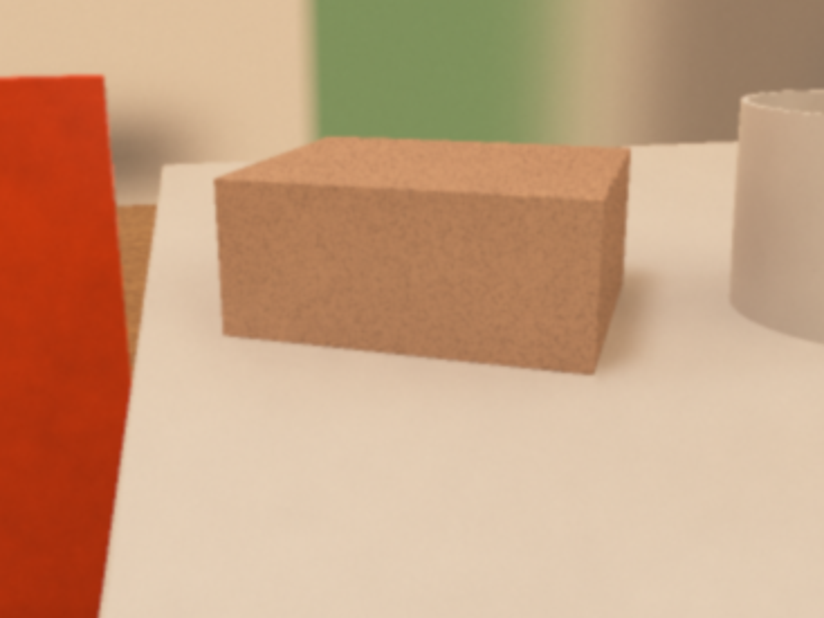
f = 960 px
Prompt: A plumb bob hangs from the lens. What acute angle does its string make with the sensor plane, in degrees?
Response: Approximately 18°

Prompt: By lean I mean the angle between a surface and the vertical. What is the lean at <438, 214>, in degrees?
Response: Approximately 0°

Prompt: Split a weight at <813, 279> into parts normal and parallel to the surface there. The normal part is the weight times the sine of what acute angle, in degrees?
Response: Approximately 2°

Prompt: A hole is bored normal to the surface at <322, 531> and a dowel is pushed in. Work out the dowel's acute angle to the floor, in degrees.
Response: Approximately 90°

